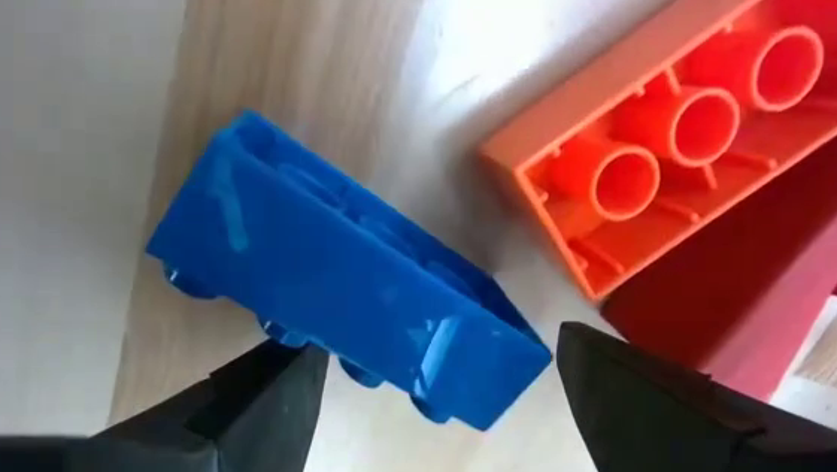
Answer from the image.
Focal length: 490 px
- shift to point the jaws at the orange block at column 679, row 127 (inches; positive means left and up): [-1.6, 1.8]
